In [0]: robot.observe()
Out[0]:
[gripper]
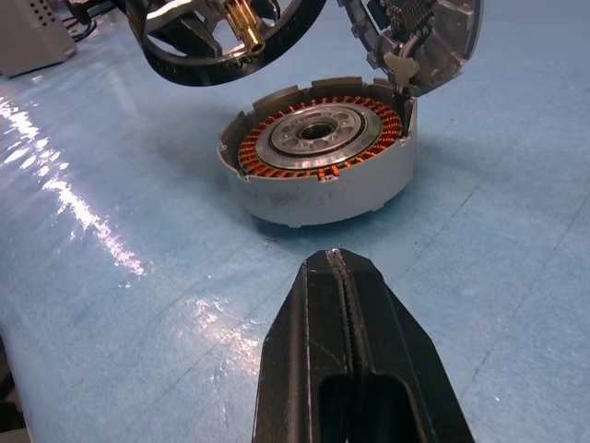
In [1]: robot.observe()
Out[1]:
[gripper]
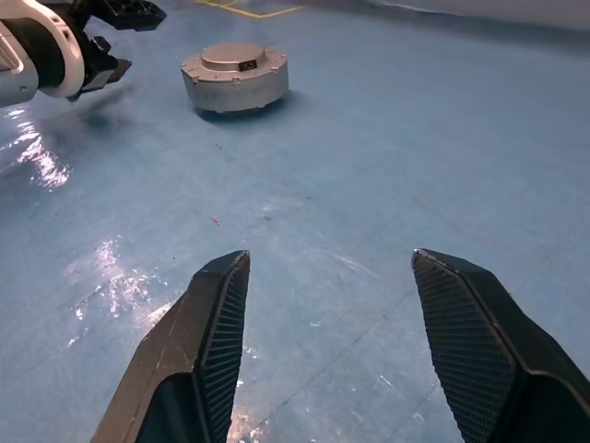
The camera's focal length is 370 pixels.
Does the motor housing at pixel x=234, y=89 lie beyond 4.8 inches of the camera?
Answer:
Yes.
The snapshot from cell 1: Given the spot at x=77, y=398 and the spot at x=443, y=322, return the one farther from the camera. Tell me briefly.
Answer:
The spot at x=77, y=398 is more distant.
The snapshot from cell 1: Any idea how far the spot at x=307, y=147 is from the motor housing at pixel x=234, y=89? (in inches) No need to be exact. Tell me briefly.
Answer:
Roughly 3 inches.
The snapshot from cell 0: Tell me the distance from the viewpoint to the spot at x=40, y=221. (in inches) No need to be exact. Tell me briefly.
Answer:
It's about 9 inches away.
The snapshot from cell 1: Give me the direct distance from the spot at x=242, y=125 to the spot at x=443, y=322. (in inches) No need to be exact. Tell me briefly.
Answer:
Approximately 10 inches.
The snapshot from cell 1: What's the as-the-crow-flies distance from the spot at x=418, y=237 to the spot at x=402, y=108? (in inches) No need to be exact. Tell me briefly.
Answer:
About 6 inches apart.
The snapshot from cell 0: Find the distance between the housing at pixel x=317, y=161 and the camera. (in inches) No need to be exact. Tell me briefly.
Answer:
I'd estimate 6 inches.
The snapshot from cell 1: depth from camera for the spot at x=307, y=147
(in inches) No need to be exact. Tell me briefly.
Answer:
Roughly 11 inches.
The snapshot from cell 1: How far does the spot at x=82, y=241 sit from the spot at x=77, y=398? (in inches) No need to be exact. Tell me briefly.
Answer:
About 4 inches.
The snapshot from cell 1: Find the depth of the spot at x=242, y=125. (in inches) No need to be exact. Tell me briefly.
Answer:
Estimated at 12 inches.
